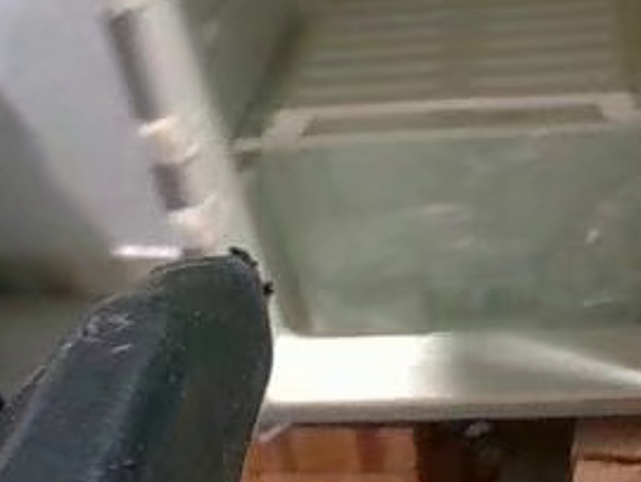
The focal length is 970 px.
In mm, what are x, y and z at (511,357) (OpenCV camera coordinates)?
(178, 110, 891)

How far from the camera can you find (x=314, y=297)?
0.94 meters

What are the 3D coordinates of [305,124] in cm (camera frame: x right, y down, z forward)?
(-1.2, -10.0, 84.1)

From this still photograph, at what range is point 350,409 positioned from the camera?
89.2 centimetres

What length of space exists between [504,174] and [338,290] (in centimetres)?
20.3

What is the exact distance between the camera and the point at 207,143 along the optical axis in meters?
0.82

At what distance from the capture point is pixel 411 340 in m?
0.93

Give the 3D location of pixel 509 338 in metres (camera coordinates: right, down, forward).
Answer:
(0.180, 0.093, 0.909)

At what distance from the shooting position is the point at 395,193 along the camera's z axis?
85.9cm

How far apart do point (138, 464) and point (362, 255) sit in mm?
836

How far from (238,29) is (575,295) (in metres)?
0.39

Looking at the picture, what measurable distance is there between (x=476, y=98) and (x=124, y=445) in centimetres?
77.1

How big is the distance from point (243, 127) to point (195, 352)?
0.79 metres

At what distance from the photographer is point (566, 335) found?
2.936ft

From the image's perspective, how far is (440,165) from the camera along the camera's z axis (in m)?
0.83

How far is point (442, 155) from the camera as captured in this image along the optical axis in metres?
0.83

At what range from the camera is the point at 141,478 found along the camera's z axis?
0.218 ft
